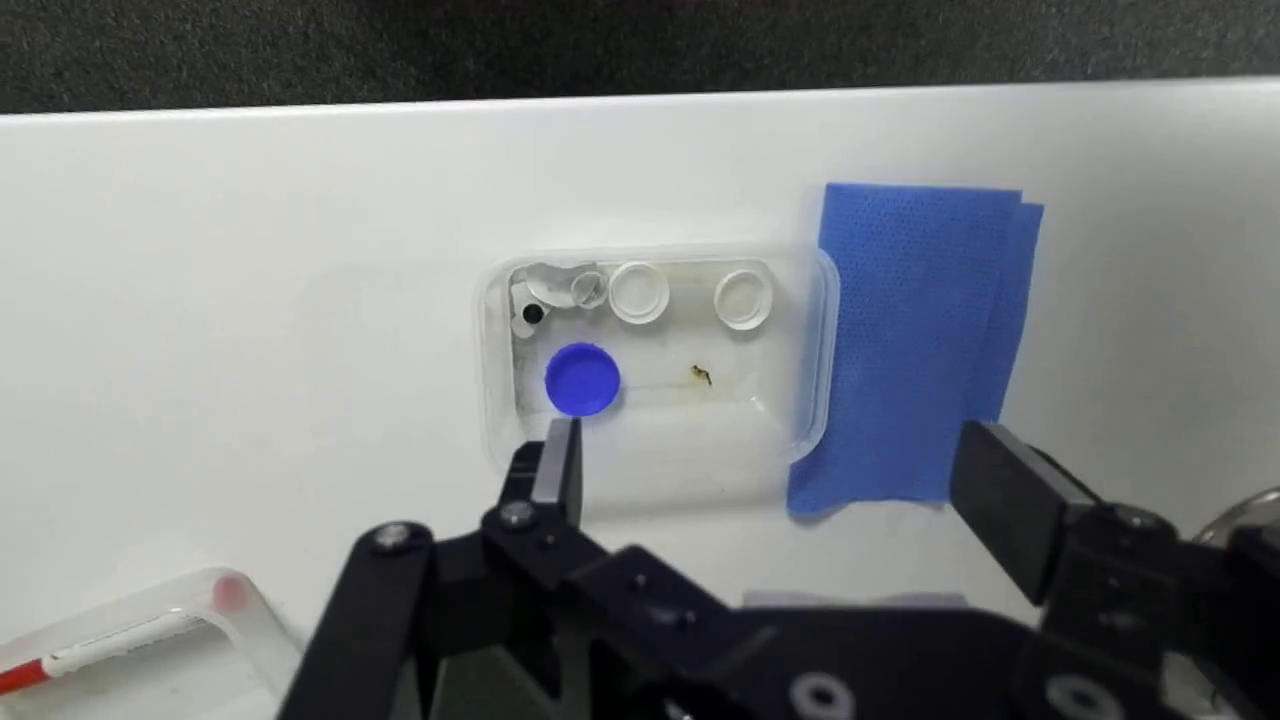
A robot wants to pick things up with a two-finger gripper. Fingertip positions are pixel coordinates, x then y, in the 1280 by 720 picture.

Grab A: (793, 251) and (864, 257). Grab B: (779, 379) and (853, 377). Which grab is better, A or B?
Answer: B

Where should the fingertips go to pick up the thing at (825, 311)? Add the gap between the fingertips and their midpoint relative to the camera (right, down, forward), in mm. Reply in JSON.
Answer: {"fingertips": [[792, 368], [842, 368]], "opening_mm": 29, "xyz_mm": [94, 3, 396]}

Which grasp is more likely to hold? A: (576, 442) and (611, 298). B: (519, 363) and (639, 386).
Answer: B

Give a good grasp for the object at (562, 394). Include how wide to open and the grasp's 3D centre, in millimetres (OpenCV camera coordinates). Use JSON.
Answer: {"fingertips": [[524, 389], [633, 353]], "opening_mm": 59, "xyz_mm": [-33, 4, 381]}

